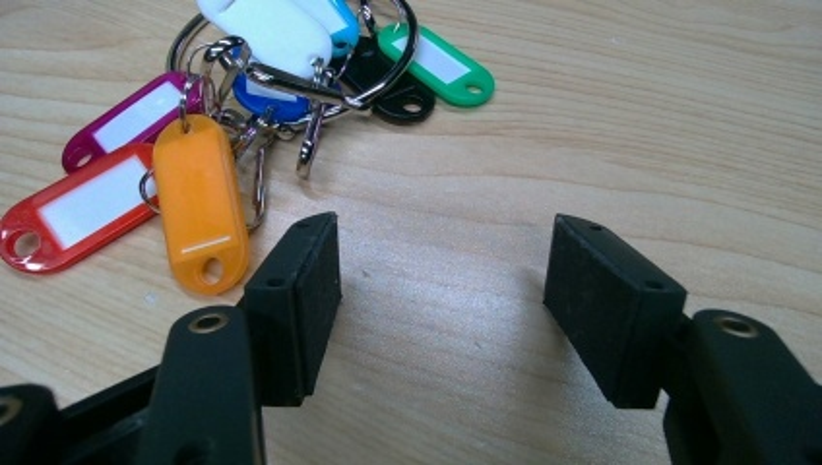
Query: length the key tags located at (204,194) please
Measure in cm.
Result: roughly 4.7 cm
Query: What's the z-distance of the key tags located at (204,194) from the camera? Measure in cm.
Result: roughly 10.8 cm
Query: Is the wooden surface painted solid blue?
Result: No, the surface is a light tan with visible wood grain.
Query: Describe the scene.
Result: A bunch of colorful plastic tags on a metal ring lies on a light wood-grain surface, toward the upper left. The two black jaws of a gripper reach in from the bottom, with an empty gap between them.
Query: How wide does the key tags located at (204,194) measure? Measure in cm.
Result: roughly 2.0 cm
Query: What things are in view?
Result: Colorful plastic tags, a metal ring with clips, black gripper jaws and a wood-grain surface are in view.
